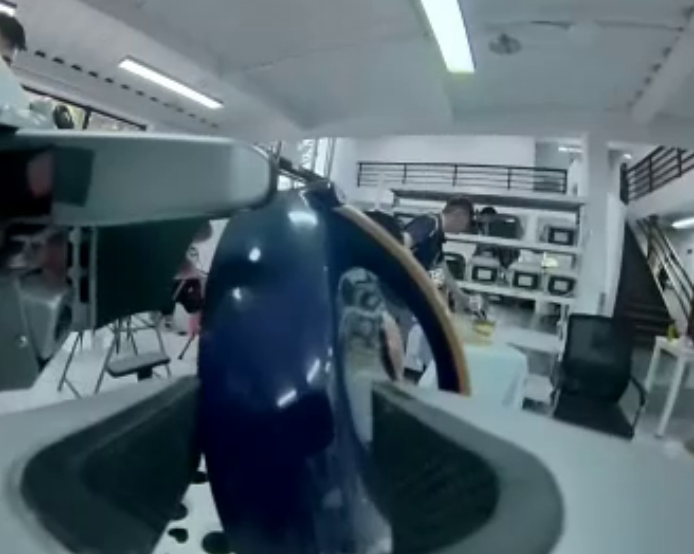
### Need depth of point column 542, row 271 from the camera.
About 2.71 m from the camera.

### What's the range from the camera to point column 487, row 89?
Somewhere near 2.70 m.

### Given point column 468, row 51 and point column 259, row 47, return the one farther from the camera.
Point column 259, row 47 is the farther one.

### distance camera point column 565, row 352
2.00 m, roughly.

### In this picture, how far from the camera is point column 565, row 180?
Looks like 7.44 m.

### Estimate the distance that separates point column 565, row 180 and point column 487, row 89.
It comes to 6.42 m.

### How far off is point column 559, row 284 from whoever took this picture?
That's 2.64 m.

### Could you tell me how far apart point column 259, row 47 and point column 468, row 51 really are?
Close to 1.76 m.

